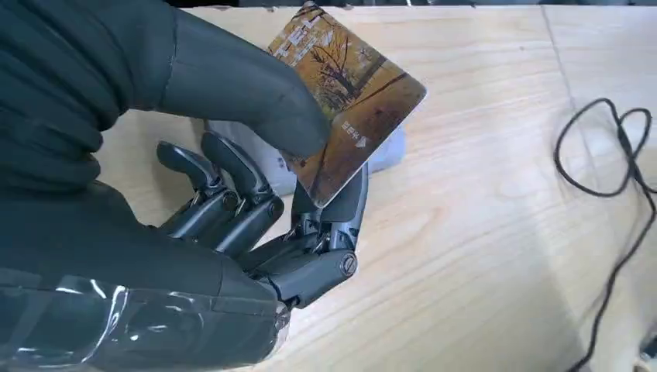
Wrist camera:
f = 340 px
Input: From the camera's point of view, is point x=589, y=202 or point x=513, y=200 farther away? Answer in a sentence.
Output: Point x=589, y=202 is further away.
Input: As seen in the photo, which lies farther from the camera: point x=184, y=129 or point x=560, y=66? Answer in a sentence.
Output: It's point x=560, y=66.
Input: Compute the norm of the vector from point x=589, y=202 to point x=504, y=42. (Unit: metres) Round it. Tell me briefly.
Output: Roughly 0.20 meters in a straight line.
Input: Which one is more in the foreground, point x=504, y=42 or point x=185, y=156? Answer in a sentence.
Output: Point x=185, y=156 is nearer the lens.
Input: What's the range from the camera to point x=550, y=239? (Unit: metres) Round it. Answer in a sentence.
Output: I'd say 0.33 meters.
